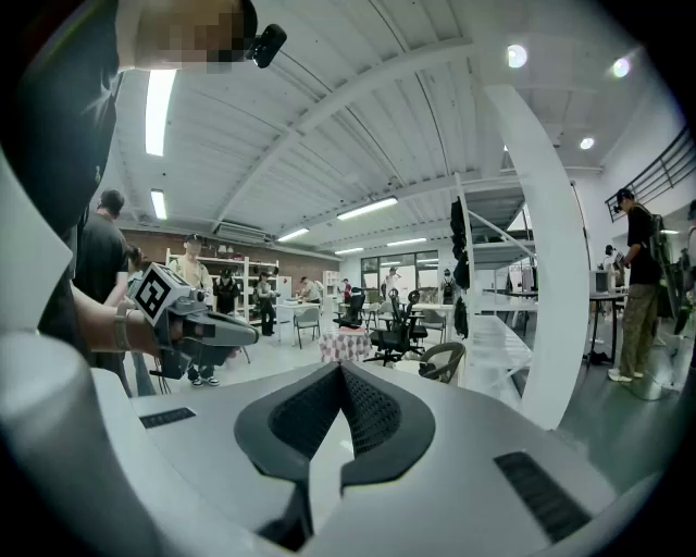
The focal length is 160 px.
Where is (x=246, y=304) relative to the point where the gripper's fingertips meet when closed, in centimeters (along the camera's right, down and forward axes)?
(-262.8, 60.7, 383.2)

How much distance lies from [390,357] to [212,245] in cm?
488.6

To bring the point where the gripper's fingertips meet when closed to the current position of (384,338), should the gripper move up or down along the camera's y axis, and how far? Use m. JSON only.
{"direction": "down", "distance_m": 0.726}

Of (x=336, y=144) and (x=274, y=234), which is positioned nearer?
(x=336, y=144)

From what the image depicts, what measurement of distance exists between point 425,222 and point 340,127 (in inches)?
132.12

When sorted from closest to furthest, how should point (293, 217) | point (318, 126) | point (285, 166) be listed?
point (318, 126)
point (285, 166)
point (293, 217)

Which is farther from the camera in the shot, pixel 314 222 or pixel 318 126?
pixel 314 222

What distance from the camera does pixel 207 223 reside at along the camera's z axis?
3.465 metres

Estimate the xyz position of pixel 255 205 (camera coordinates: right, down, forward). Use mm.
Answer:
(-1938, -1574, 3072)

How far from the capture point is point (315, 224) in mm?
3896

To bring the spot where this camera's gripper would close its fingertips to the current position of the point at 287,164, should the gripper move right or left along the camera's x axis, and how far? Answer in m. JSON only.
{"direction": "left", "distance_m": 0.843}

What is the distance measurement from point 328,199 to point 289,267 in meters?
2.673

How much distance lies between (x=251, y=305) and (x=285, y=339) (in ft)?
5.421

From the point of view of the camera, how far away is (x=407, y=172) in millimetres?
2215

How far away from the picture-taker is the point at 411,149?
5.701 feet

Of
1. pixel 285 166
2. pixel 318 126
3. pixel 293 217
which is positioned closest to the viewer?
pixel 318 126

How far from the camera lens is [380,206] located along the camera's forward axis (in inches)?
104.86

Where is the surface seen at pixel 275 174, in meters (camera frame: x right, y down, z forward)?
(-1.111, -1.647, 2.227)

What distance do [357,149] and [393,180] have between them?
882 millimetres

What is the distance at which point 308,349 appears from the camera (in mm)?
2834

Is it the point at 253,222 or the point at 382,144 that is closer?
the point at 382,144

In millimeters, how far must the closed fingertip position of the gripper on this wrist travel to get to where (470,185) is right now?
1485

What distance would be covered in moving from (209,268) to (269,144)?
11.477ft

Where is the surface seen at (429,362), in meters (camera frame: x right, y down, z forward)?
(0.832, 0.843, 1.452)

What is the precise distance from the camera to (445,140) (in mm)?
1480

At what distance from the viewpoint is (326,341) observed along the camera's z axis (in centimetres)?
174.5

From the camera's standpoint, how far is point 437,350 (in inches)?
55.16
